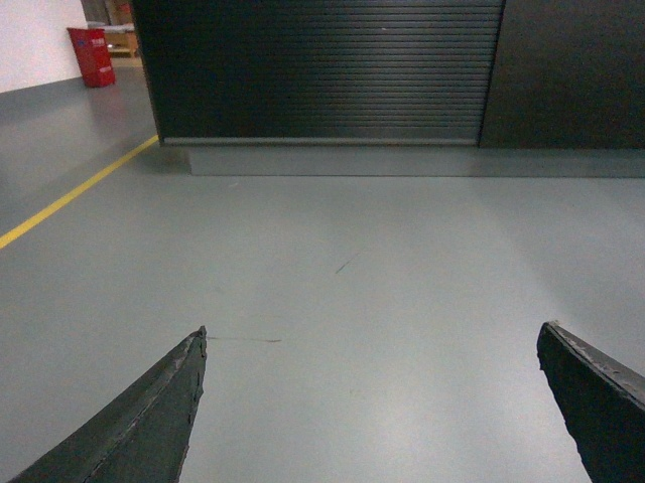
The scene depth at the spot at pixel (548, 330) is 0.100 metres.
The distance between the lens and the spot at pixel (168, 124) is 1.702 metres.
Relative to the camera, the spot at pixel (146, 390) sits at a depth of 0.077 metres.
Of the spot at pixel (302, 26) and the spot at pixel (189, 419), the one nearer the lens is the spot at pixel (189, 419).
The direct distance between the spot at pixel (302, 26) and the spot at pixel (548, 330) works out to 1.623 metres.
